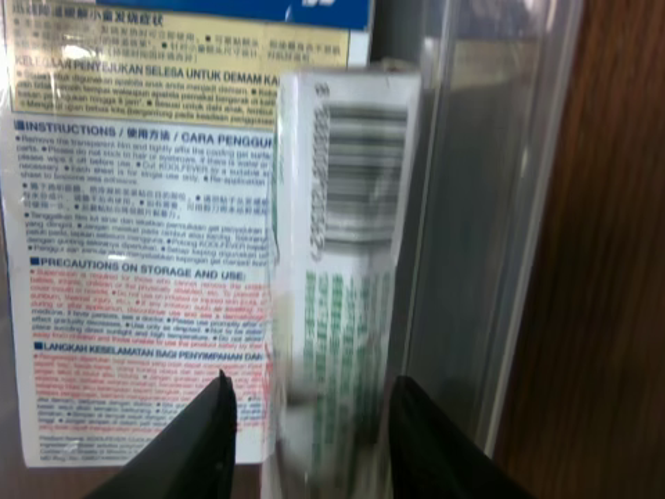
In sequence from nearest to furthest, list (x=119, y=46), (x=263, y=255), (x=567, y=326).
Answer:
(x=119, y=46) → (x=263, y=255) → (x=567, y=326)

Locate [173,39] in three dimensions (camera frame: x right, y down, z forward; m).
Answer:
(-0.041, -0.054, 0.113)

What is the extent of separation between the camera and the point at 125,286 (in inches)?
5.24

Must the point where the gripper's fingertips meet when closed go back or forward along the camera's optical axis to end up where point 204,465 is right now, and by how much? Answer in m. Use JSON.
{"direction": "back", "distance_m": 0.026}

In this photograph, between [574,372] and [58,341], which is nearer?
[58,341]

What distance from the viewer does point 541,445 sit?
0.209m

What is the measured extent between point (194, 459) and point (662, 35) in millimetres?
195

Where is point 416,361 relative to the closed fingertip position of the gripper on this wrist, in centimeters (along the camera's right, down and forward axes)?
(3.9, 1.1, 9.2)

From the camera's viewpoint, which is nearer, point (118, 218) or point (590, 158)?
point (118, 218)

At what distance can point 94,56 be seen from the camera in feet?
0.370

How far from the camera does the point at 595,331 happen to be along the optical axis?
193 millimetres

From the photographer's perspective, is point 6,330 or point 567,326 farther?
point 567,326

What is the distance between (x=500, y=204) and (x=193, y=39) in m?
0.120

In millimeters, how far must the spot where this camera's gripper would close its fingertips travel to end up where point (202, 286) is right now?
58

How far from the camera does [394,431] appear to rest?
0.293 ft

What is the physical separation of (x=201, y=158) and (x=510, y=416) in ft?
0.560

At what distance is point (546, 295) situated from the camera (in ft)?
0.606

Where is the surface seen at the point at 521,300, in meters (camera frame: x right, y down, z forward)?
(0.076, 0.020, 0.184)

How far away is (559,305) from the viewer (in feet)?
0.613

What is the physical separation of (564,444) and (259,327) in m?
0.161

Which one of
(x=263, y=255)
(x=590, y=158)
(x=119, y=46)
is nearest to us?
(x=119, y=46)

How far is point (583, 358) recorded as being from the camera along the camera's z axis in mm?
197

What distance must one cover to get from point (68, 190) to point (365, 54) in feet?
0.297

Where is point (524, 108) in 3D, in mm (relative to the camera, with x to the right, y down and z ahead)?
(67, -50, 161)

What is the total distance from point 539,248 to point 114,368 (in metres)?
0.159

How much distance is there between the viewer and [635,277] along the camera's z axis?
188 mm

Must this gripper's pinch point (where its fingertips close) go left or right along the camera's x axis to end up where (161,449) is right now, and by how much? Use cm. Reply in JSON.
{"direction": "left", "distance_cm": 2.0}
